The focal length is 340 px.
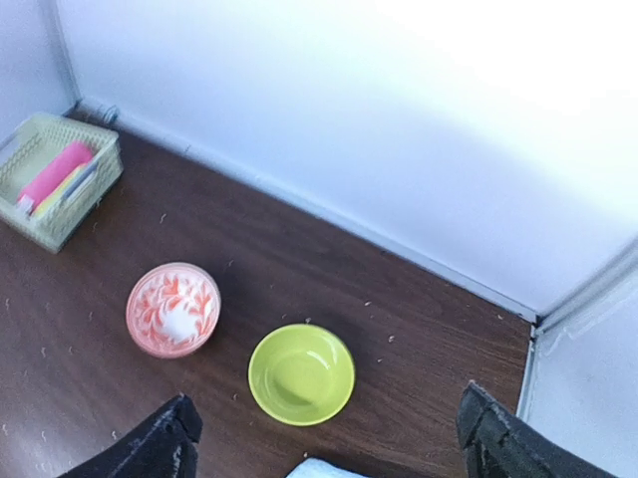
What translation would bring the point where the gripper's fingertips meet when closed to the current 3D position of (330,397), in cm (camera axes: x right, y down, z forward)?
(0.6, 13.3, 27.2)

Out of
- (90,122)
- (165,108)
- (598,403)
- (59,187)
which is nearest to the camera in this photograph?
(598,403)

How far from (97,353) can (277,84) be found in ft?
1.46

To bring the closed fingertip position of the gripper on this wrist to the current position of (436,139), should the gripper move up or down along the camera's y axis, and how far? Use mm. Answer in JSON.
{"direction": "up", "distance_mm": 176}

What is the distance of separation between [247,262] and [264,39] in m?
0.32

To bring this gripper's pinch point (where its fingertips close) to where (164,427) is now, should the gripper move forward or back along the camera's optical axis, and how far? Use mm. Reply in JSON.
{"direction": "back", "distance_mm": 17}

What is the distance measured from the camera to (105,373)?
0.35 m

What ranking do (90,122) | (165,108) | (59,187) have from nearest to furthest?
(59,187)
(165,108)
(90,122)

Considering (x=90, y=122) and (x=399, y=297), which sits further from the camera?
(x=90, y=122)

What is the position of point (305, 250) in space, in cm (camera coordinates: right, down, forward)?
(-2.8, 2.0, 51.1)

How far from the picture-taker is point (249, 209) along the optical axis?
0.55m

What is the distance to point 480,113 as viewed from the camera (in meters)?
0.35

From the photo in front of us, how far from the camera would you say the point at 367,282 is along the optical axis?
49.0 centimetres

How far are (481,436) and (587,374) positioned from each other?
1.513ft

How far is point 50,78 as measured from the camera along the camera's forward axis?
1.950ft

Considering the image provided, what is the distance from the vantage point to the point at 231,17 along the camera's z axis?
386 mm

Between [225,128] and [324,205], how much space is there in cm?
21.2

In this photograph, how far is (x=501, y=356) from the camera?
434mm

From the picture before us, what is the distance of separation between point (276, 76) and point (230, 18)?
0.11m

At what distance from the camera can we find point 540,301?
0.49 metres

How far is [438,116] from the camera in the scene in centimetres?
37.4

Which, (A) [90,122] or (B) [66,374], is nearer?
(B) [66,374]

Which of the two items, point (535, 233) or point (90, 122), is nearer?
point (535, 233)

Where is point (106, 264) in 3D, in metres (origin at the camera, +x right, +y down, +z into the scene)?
(-0.336, 0.042, 0.447)

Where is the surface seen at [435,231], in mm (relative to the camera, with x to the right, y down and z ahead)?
(169, -8, 497)

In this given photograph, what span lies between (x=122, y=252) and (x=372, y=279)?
0.39m

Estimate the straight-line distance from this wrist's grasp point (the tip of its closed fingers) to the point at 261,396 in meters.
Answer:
0.29
